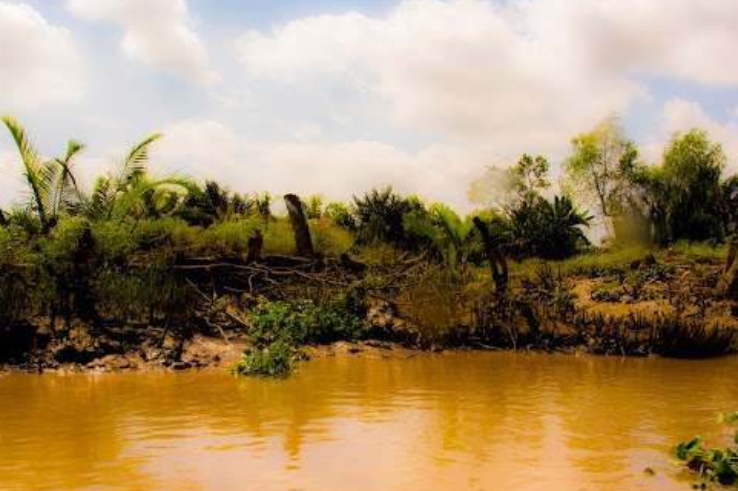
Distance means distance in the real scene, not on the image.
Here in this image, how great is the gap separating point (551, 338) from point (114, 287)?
6.57 meters

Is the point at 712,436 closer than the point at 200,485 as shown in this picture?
No

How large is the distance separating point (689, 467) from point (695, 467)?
0.02m

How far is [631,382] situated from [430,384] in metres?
2.00

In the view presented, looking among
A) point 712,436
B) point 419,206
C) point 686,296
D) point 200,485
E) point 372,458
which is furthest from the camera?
point 419,206

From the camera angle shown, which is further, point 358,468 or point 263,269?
point 263,269

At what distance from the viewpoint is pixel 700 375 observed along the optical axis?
7.15 meters

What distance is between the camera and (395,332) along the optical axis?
33.9 feet

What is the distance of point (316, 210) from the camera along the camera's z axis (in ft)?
111

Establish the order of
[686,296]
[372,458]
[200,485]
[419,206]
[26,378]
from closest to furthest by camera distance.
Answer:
[200,485] → [372,458] → [26,378] → [686,296] → [419,206]

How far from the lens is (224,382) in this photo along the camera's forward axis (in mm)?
6535

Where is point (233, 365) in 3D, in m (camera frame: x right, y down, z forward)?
(-1.70, 1.51, 8.03)

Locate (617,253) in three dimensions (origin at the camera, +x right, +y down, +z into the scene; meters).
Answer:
(8.01, 0.29, 21.27)

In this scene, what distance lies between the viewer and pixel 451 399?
5.29 m

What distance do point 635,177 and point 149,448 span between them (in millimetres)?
47521

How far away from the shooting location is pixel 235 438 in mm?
3728

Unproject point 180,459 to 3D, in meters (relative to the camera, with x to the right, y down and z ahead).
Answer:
(-0.96, 1.08, 3.21)

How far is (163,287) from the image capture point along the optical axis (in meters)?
9.36

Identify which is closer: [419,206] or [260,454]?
[260,454]

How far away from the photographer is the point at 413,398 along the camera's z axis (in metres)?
5.37

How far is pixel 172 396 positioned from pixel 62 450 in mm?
2082

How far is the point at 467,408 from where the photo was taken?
4.83m

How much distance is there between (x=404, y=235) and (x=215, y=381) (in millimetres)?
19715
